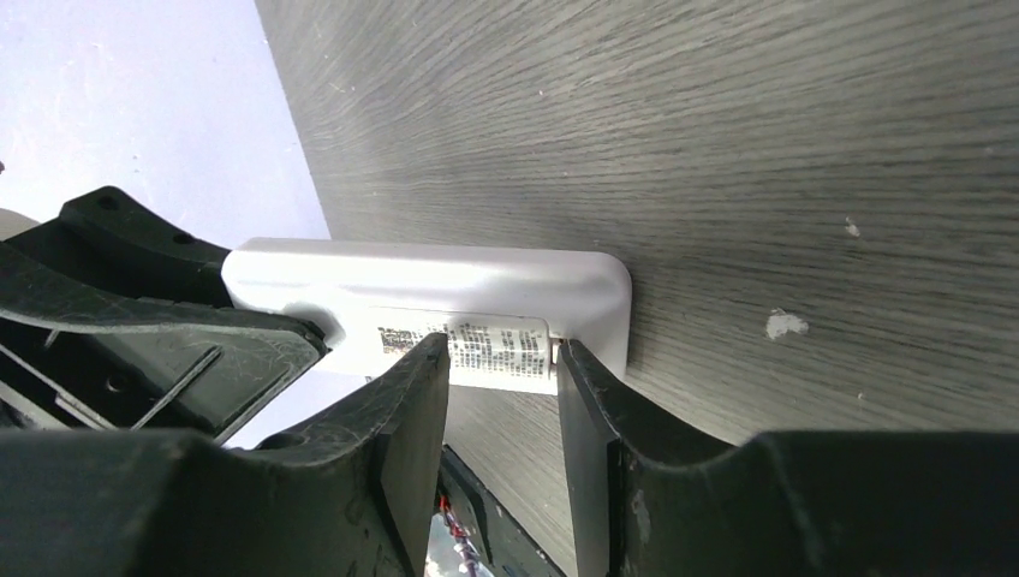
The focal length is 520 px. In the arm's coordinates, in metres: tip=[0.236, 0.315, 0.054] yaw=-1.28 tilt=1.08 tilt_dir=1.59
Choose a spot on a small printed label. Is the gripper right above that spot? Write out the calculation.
Small printed label: pixel (496, 343)
Spot straight below the gripper: (507, 346)
Gap right in the image ~ -0.003 m
Gap up in the image ~ -0.001 m
Image right, in the arm's axes = (cos(yaw), sin(yaw)) = (cos(-1.28), sin(-1.28)) = (0.287, -0.958)
Image up, in the arm's axes = (-sin(yaw), cos(yaw)) = (0.958, 0.287)
Move = gap right * image right + gap up * image up = -0.003 * (0.287, -0.958) + (-0.001) * (0.958, 0.287) = (-0.002, 0.003) m
Target = tip + move = (0.236, 0.315) + (-0.002, 0.003) = (0.234, 0.318) m
Length of the move = sqrt((-0.002)**2 + 0.003**2) = 0.004 m
Lined up (within 0.02 m)? 0.004 < 0.02, so yes
